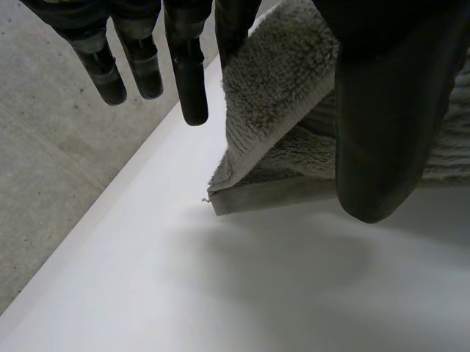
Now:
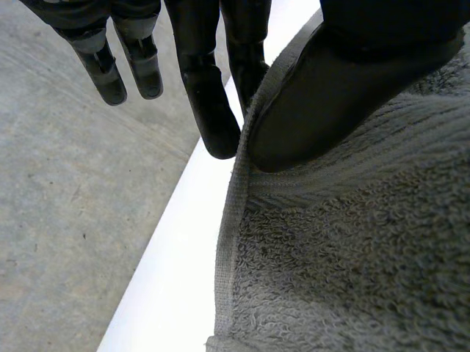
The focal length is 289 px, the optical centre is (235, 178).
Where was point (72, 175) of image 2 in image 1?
out of view
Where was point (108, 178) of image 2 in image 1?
[13, 197]
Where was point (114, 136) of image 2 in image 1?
[30, 159]
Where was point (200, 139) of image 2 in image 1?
[118, 174]
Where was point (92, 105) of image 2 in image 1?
[13, 126]
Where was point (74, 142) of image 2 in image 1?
out of view
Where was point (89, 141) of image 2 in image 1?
[2, 160]
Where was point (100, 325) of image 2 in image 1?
out of view
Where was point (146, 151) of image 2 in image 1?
[61, 177]
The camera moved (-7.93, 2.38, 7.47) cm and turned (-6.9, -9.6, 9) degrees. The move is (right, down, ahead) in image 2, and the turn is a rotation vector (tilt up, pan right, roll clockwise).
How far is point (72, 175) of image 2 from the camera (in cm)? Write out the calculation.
Same point in image 1: out of view, so can't triangulate
Estimated depth ≈ 46.2 cm
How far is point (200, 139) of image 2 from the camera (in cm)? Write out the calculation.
Same point in image 1: (118, 174)
Lens distortion: small
With the camera's turn undone = (118, 174) rotated by (6.9, 9.6, -9) degrees = (169, 154)
Parallax in x = 169 − 200 = -31 px
Pixels from centre = 169 − 235 = -66 px
Depth = (focal length × move right − pixels from centre × move ahead) / parallax = (289 × (-7.93) − (-66) × 7.47) / (-31) = (-2291.77 − (-493.02)) / (-31) = -1798.75 / (-31) = 58.0 cm
